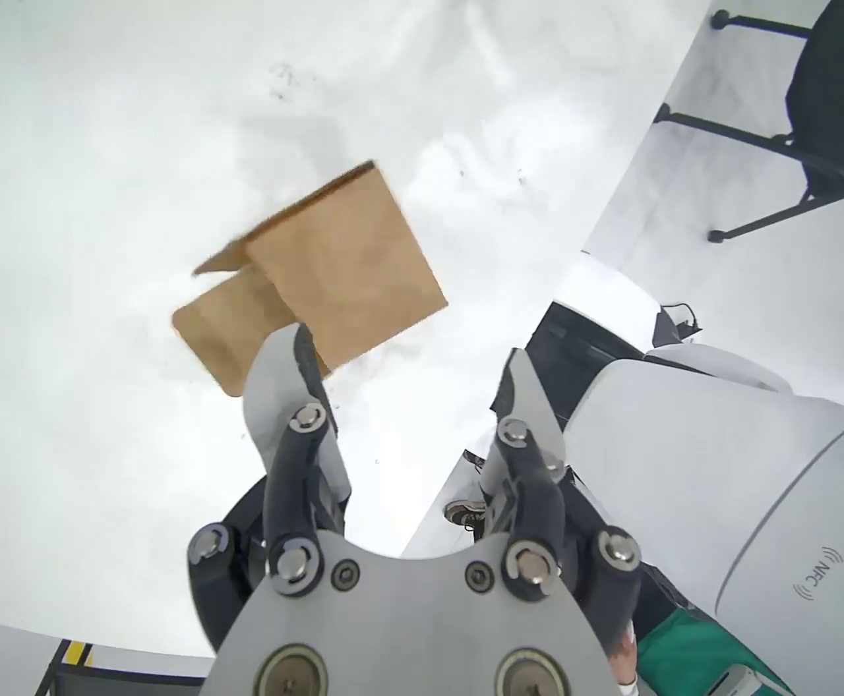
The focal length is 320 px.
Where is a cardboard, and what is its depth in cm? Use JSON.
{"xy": [338, 261], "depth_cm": 16.4}
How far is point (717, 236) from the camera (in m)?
1.188
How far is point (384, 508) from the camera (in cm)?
34.5
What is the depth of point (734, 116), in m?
1.054
